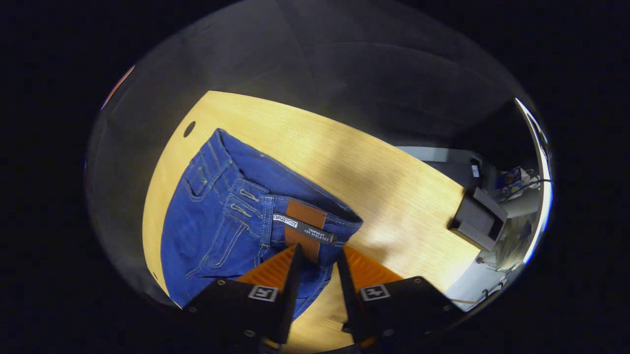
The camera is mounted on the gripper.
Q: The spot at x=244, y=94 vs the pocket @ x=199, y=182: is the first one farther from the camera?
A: Yes
